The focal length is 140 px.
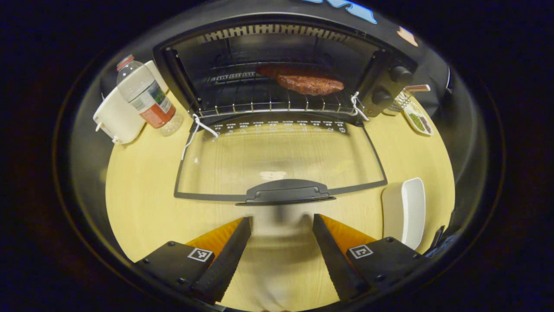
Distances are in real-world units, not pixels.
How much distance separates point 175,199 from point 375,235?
0.33 m

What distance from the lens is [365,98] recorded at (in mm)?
169

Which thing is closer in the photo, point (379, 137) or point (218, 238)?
point (218, 238)

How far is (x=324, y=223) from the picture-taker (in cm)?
11.8

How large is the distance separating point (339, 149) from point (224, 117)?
0.20 m

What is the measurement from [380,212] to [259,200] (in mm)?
193

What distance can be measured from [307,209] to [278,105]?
6.90 inches

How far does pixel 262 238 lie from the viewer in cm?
15.2

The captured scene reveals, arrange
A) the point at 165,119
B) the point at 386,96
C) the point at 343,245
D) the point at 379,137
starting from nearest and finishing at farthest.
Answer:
the point at 343,245 → the point at 386,96 → the point at 165,119 → the point at 379,137

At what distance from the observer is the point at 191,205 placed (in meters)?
0.17

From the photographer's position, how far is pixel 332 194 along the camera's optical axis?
175 millimetres

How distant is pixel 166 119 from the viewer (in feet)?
0.62

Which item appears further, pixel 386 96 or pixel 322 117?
pixel 322 117

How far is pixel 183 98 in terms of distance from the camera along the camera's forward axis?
15.2 cm

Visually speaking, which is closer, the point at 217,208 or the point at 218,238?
the point at 218,238

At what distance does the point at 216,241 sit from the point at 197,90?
0.726 ft

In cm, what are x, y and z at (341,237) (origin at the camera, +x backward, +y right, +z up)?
(-8.7, 5.2, -7.2)

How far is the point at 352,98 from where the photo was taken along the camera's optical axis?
0.18 meters

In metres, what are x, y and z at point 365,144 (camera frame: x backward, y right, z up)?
(-0.213, 0.160, 0.032)

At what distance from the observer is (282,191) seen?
177 mm

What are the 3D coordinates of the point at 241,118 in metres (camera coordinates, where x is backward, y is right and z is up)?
(-0.229, -0.064, 0.081)

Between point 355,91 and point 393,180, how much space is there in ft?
0.61

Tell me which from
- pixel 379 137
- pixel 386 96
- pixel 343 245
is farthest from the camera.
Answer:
pixel 379 137
